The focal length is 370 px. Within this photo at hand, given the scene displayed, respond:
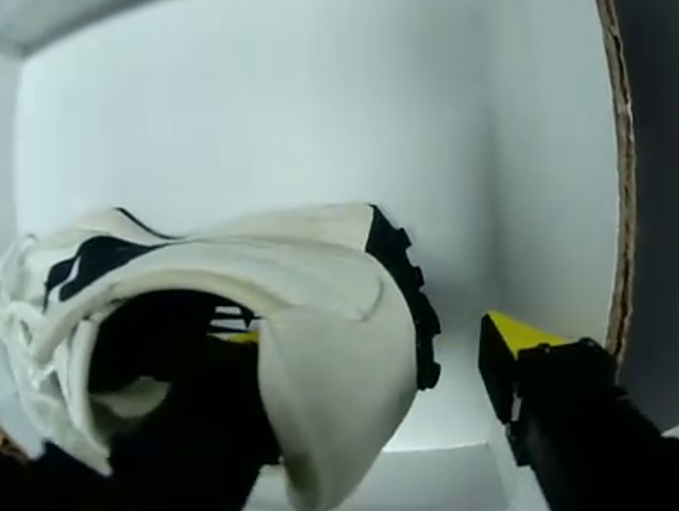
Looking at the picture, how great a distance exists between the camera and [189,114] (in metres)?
0.175

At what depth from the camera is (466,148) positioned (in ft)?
0.502

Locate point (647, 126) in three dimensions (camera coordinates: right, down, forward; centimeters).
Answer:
(17.0, -6.4, 13.7)

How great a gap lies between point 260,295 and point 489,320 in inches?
2.52

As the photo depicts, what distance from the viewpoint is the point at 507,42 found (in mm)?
118

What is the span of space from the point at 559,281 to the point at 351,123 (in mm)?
114

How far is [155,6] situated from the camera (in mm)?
165

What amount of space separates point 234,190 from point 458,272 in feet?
0.386

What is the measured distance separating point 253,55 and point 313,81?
38mm

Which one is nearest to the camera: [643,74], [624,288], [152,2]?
[624,288]

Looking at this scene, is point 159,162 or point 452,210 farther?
point 159,162

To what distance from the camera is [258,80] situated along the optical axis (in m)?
0.165

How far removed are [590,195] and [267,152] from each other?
14.3 cm

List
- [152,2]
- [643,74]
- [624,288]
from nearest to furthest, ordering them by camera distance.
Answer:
[624,288] < [643,74] < [152,2]

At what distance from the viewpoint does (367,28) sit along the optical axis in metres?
0.150

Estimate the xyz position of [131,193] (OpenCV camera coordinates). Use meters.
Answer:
(-0.127, -0.031, 0.190)

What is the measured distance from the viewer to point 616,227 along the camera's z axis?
0.224 feet

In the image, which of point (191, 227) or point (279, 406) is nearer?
point (279, 406)

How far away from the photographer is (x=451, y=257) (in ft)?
0.541

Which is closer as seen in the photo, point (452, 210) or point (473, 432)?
point (452, 210)

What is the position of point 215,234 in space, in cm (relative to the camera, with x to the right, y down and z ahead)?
(-6.3, -0.9, 17.6)

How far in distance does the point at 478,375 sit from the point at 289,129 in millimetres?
159

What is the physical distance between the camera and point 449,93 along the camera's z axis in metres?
0.149
